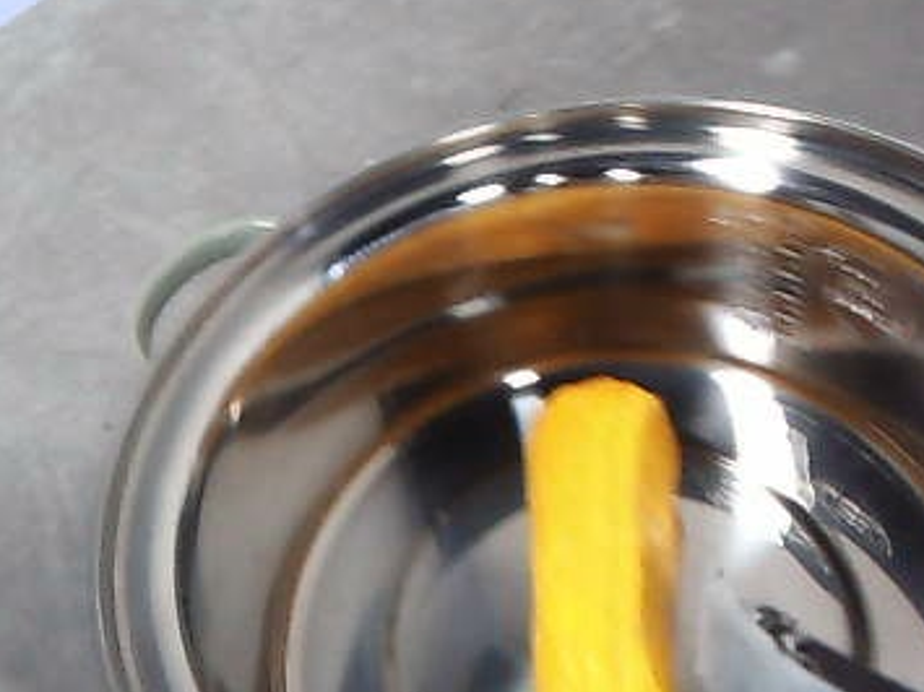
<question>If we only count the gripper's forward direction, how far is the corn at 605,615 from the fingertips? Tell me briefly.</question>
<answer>About 142 mm.</answer>
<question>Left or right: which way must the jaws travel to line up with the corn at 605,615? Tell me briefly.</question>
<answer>Right for the corn at 605,615.</answer>
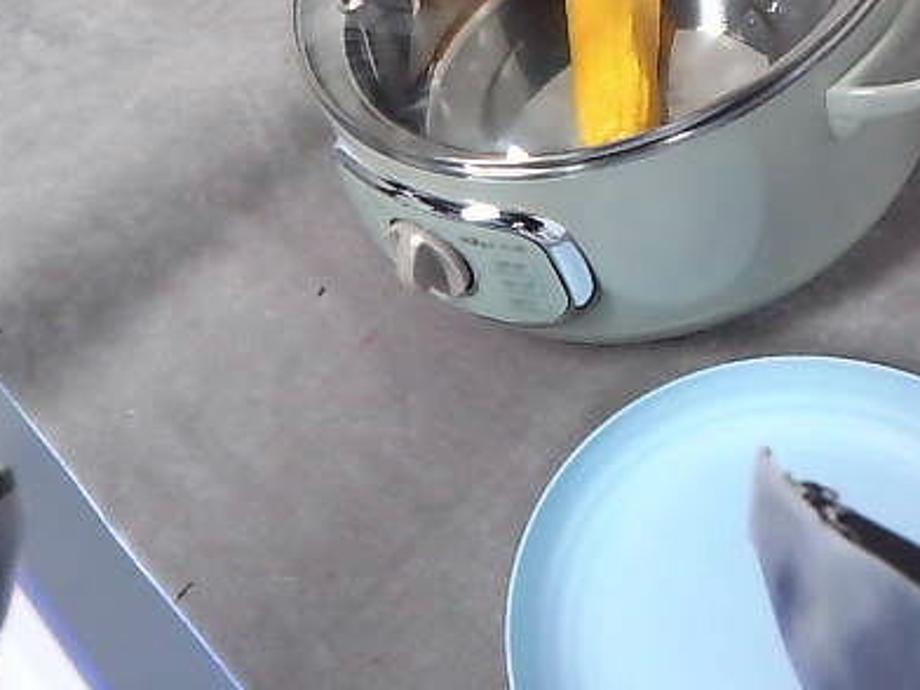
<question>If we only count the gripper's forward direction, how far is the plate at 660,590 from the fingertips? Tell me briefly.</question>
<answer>About 212 mm.</answer>
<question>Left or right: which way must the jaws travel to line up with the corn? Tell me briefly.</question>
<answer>Right for the corn.</answer>
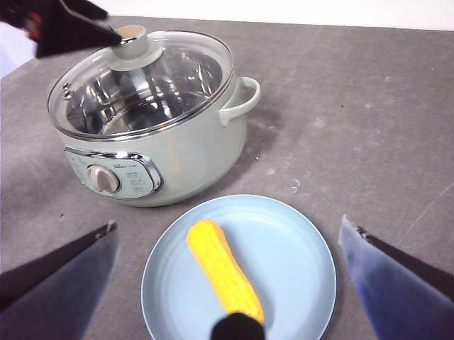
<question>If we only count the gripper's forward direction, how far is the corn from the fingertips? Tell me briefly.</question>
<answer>About 152 mm.</answer>
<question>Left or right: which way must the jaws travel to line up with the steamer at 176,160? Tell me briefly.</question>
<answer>Left for the steamer.</answer>
